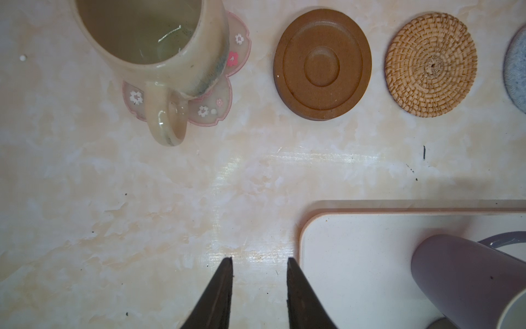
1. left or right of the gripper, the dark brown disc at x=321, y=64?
right
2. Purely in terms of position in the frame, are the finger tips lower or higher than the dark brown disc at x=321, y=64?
lower
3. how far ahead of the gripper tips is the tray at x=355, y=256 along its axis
9.3cm
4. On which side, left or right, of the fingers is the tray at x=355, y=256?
right
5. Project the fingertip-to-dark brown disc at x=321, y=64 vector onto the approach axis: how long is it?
16.9cm
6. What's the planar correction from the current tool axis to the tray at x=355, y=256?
right by 12.3cm, then down by 11.5cm
